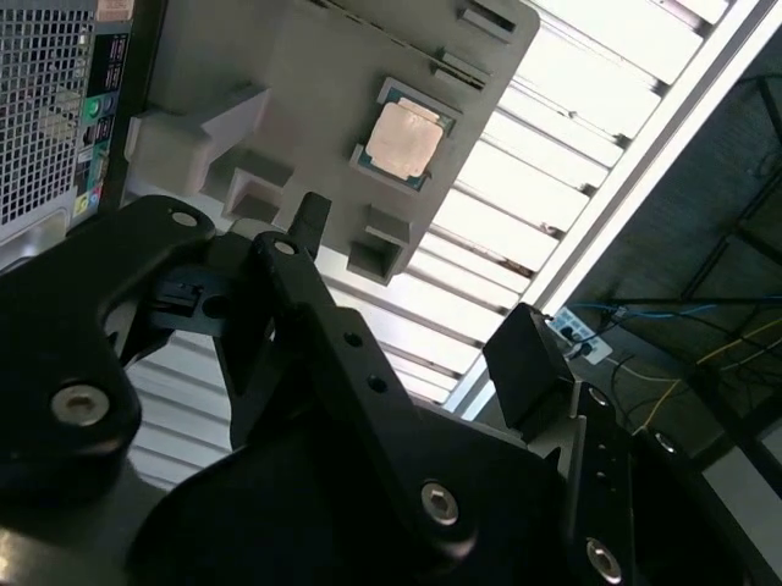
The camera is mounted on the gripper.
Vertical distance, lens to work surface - 347 mm
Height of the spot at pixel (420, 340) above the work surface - 0 mm
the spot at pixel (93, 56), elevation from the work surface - 45 mm
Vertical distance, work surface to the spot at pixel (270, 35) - 0 mm
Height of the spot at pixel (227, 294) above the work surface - 261 mm
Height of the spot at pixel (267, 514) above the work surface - 310 mm
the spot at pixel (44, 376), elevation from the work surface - 304 mm
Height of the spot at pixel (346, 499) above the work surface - 305 mm
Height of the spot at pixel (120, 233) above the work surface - 267 mm
